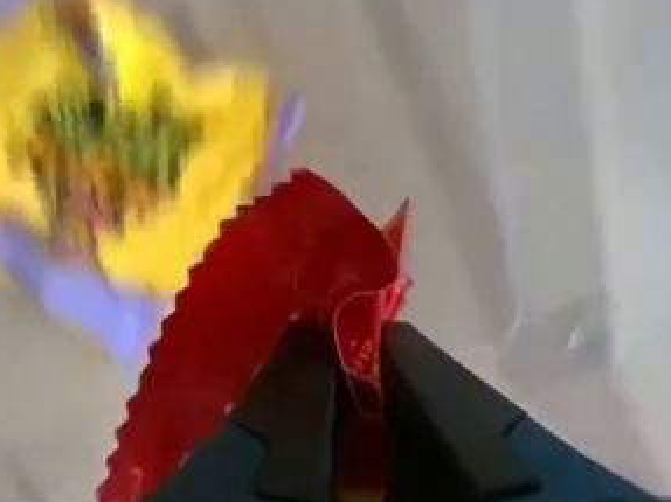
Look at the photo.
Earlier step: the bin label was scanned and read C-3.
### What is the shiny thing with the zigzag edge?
A red packet or wrapper

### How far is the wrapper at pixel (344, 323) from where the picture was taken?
I'd say 96 millimetres.

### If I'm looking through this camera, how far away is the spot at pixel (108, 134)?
The depth is 166 millimetres.

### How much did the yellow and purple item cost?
I can't tell its price from the photo.

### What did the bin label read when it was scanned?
C-3

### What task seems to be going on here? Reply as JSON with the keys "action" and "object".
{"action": "picking up or holding", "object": "red packet"}

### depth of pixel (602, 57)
The camera is 192 millimetres from pixel (602, 57).

